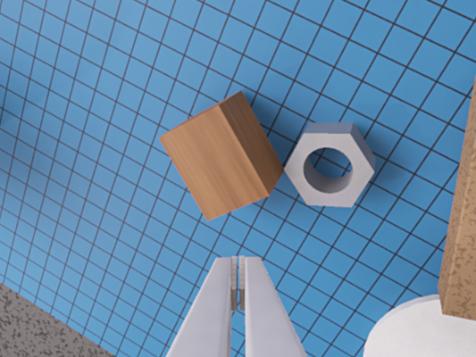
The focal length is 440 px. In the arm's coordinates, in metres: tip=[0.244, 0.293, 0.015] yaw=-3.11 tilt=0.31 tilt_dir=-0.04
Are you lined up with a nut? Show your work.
Nut: pixel (323, 185)
Spot straight below the gripper: (273, 203)
Error right in the image ≈ 0.025 m
Error up in the image ≈ 0.016 m
Image right, in the arm's axes = (cos(yaw), sin(yaw)) = (cos(-3.11), sin(-3.11)) = (-1.000, -0.032)
Image up, in the arm's axes = (-sin(yaw), cos(yaw)) = (0.032, -1.000)
Move = error right × image right + error up × image up = 0.025 × (-1.000, -0.032) + 0.016 × (0.032, -1.000) = (-0.024, -0.017) m
New position = tip + move = (0.244, 0.293) + (-0.024, -0.017) = (0.220, 0.276) m
Length of the move = √((-0.024)² + (-0.017)²) = 0.029 m
Lined up (within 0.02 m)? 0.029 ≥ 0.02, so no
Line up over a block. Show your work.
Block: pixel (224, 157)
Spot straight below the gripper: (273, 203)
Error right in the image ≈ -0.013 m
Error up in the image ≈ 0.033 m
Image right, in the arm's axes = (cos(yaw), sin(yaw)) = (cos(-3.11), sin(-3.11)) = (-1.000, -0.032)
Image up, in the arm's axes = (-sin(yaw), cos(yaw)) = (0.032, -1.000)
Move = error right × image right + error up × image up = -0.013 × (-1.000, -0.032) + 0.033 × (0.032, -1.000) = (0.014, -0.033) m
New position = tip + move = (0.244, 0.293) + (0.014, -0.033) = (0.258, 0.260) m
Length of the move = √(0.014² + (-0.033)²) = 0.036 m
Lined up before moving (within 0.02 m)? 0.036 ≥ 0.02, so no
